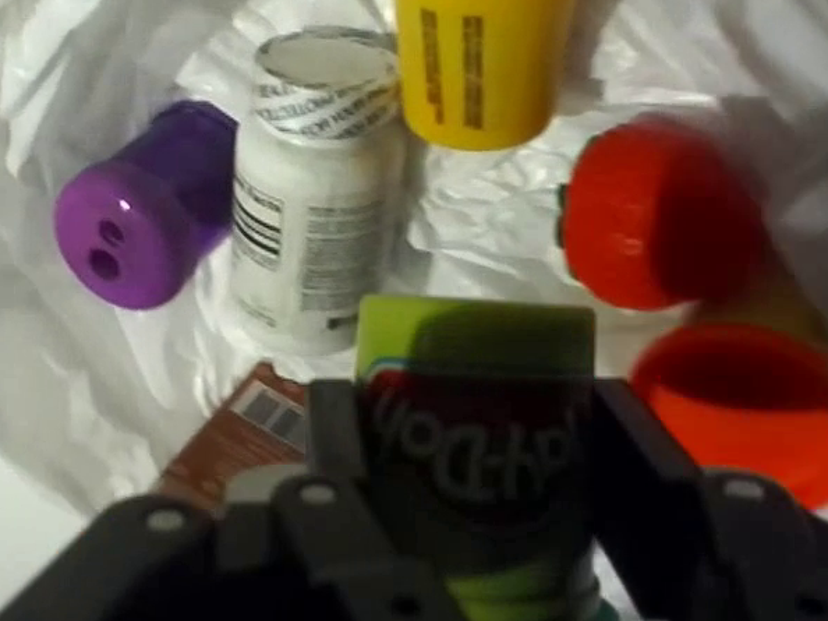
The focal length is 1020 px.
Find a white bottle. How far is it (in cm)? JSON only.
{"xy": [318, 201], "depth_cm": 26.7}
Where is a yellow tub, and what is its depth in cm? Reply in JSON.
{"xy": [484, 45], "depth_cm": 22.4}
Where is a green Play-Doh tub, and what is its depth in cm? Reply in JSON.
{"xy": [428, 334], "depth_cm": 15.9}
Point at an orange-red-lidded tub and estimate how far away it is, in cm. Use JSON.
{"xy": [761, 424], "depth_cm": 22.9}
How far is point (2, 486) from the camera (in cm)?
53.0
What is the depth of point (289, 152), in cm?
26.3
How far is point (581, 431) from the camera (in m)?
0.16
